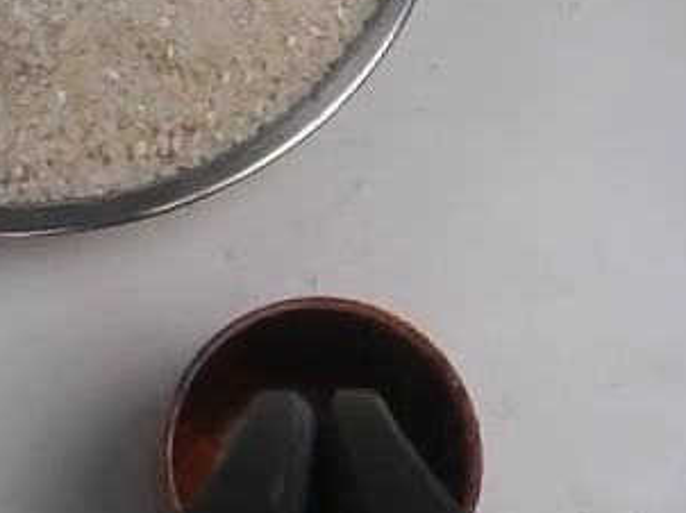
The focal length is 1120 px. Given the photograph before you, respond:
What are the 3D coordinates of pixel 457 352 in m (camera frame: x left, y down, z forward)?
(-0.033, 0.028, 0.323)

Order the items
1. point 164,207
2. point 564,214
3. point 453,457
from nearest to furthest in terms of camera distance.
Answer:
point 453,457 < point 164,207 < point 564,214

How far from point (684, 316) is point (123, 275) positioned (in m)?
0.164

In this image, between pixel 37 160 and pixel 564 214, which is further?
pixel 564 214

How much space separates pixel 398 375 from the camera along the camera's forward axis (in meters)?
0.262

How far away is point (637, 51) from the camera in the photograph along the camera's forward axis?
0.357 metres

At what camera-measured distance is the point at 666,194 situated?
0.344 metres

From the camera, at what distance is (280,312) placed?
0.249m

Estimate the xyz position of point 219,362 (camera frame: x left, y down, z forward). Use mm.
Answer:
(28, 24, 254)

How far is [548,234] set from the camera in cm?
33.6

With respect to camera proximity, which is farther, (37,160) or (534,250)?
(534,250)

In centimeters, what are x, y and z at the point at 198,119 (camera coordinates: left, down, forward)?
(3.8, -3.6, 29.4)

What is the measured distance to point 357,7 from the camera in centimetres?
31.1

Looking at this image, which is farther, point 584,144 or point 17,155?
point 584,144

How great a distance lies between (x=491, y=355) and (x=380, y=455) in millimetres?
221

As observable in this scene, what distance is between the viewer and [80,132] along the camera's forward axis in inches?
11.31

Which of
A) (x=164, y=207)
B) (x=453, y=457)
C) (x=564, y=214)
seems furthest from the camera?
(x=564, y=214)

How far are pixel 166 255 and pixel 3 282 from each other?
0.046 metres

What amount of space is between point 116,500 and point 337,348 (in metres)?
0.081

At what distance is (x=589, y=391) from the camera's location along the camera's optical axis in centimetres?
32.4

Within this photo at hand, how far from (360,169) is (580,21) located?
0.088 metres

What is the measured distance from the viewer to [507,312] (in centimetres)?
32.8
